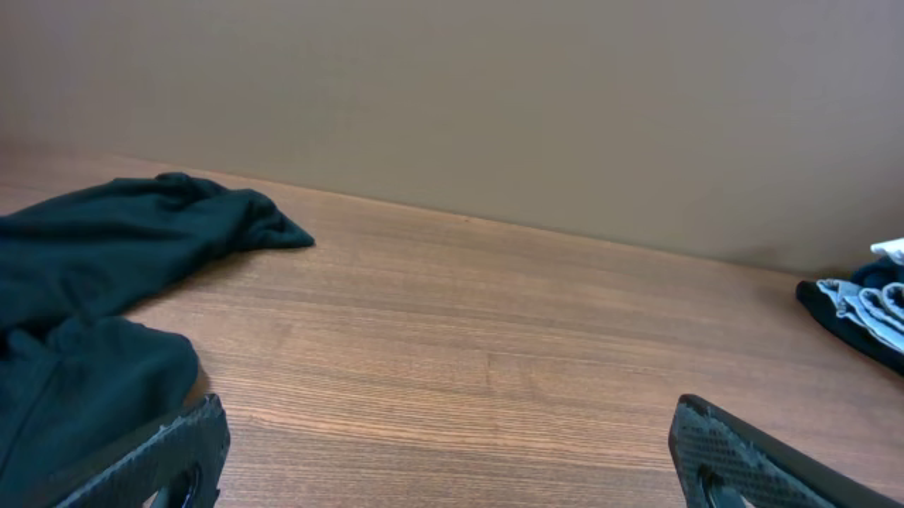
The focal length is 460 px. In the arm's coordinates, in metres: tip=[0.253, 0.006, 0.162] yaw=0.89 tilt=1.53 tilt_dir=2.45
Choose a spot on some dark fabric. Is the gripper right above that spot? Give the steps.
Dark fabric: pixel (110, 240)
Going straight down, the gripper lands: below the image
Offset right in the image ≈ -0.248 m
Offset up in the image ≈ 0.256 m
Image right, in the arm's axes = (cos(yaw), sin(yaw)) = (cos(0.89), sin(0.89)) = (0.629, 0.777)
Image up, in the arm's axes = (-sin(yaw), cos(yaw)) = (-0.777, 0.629)
Move = offset right × image right + offset up × image up = -0.248 × (0.629, 0.777) + 0.256 × (-0.777, 0.629) = (-0.355, -0.032) m
New position = tip + move = (0.253, 0.006) + (-0.355, -0.032) = (-0.102, -0.026) m
Length of the move = √((-0.355)² + (-0.032)²) = 0.356 m
Lined up (within 0.02 m)? 0.356 ≥ 0.02, so no
